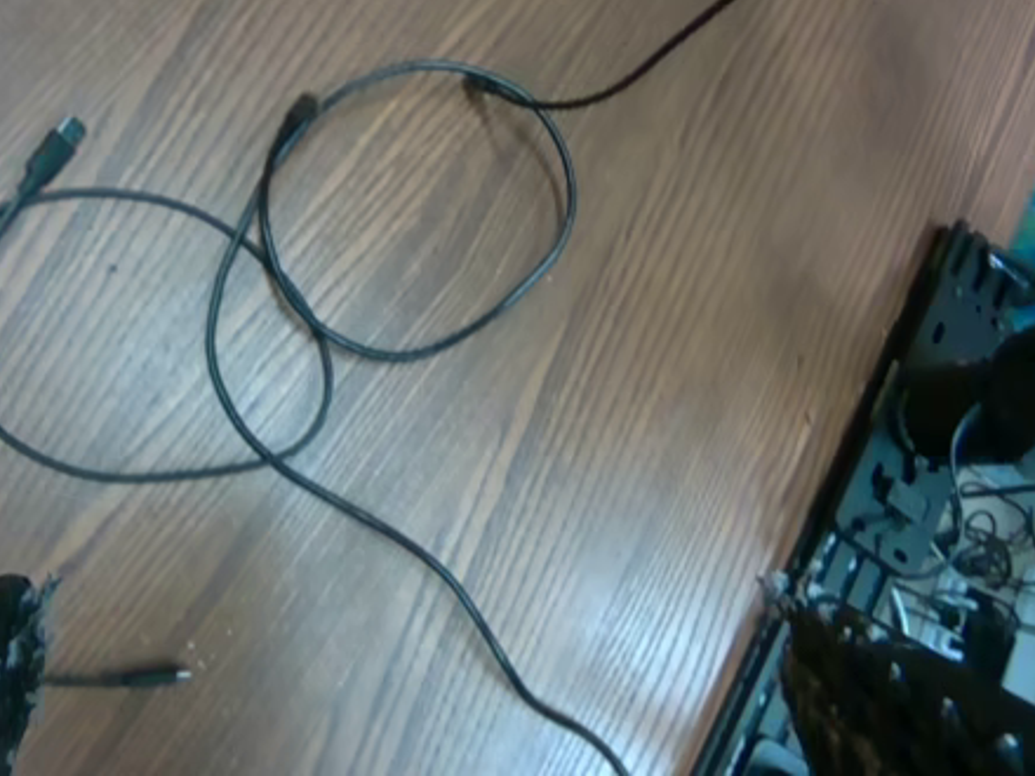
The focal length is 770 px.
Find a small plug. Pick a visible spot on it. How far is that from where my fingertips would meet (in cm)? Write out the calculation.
Where the fingertips would meet: pixel (416, 625), depth ~ 9.5 cm
Small plug: pixel (52, 154), depth ~ 40.4 cm
Forward = object depth - fingertip depth = 40.4 - 9.5 = 30.9 cm
Right of the fingertips ~ -19.6 cm
Down from the fingertips ~ -14.0 cm
Distance = sqrt(forward**2 + right**2 + down**2) = sqrt(30.9**2 + (-19.6)**2 + (-14.0)**2) = 39.2 cm
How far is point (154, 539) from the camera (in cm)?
39.3
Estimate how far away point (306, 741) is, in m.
0.397
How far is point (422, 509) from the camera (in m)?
0.430
